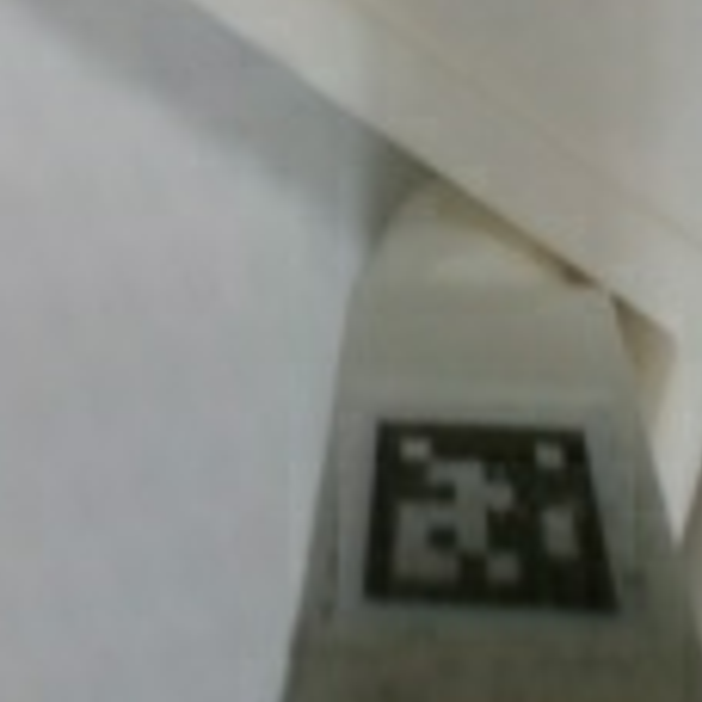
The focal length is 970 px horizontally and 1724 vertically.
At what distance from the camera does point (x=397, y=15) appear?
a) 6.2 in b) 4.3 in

b)

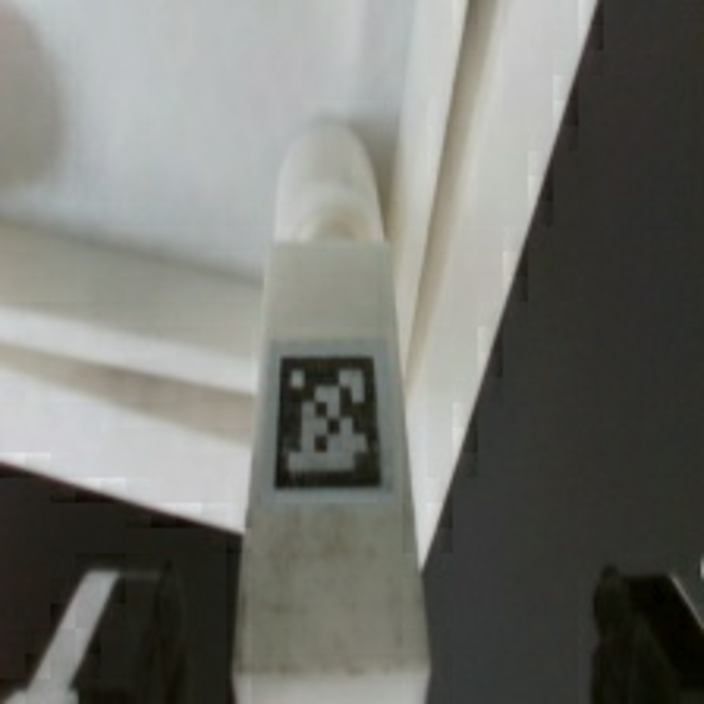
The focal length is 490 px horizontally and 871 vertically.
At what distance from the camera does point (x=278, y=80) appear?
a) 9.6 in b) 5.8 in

b)

